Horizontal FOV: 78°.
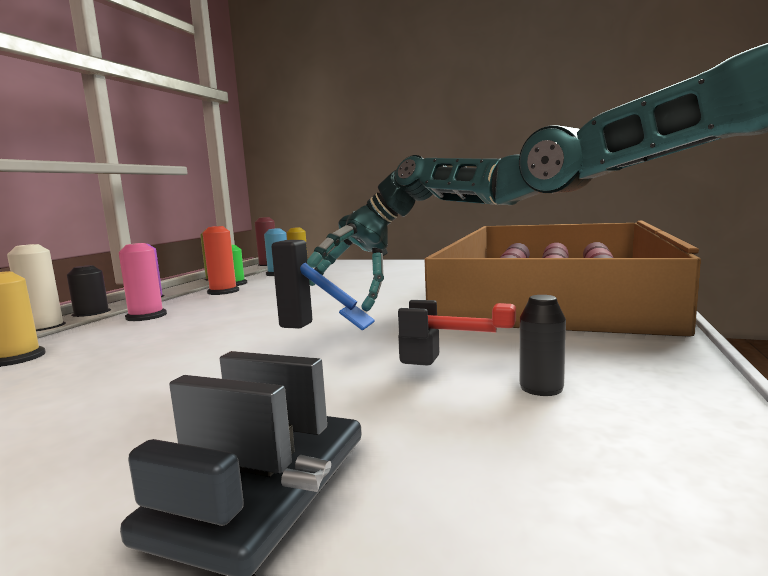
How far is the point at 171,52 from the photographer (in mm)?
2632

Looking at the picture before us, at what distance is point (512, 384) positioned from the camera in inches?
30.68

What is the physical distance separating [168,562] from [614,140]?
2.225 ft

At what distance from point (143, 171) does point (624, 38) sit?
9.716 feet

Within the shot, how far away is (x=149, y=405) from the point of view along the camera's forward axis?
2.529 ft

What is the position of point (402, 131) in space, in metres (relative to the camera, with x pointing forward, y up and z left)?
(3.649, 1.196, -0.141)

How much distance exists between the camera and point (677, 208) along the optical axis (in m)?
3.123

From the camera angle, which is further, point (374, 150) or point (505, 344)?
point (374, 150)

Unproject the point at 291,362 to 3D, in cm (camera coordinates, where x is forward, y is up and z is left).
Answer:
(50.2, -7.8, 9.7)

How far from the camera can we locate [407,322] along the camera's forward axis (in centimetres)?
78.0

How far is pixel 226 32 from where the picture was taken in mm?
3052

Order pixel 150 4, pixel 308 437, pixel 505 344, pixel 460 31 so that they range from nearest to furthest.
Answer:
1. pixel 308 437
2. pixel 505 344
3. pixel 150 4
4. pixel 460 31

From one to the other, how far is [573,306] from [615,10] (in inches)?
113.53

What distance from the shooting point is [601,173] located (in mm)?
644

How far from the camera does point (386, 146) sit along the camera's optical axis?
12.193ft

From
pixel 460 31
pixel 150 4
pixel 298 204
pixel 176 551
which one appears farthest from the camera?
pixel 298 204

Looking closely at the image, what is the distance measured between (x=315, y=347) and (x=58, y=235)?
1.677 m

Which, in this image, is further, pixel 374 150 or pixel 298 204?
pixel 298 204

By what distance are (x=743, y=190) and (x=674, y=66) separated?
885 millimetres

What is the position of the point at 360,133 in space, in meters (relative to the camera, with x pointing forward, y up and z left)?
(3.768, 1.219, 0.185)

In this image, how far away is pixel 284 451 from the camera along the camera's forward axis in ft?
1.454

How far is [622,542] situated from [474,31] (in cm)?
356.0

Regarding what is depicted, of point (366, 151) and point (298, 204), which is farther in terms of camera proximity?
point (298, 204)
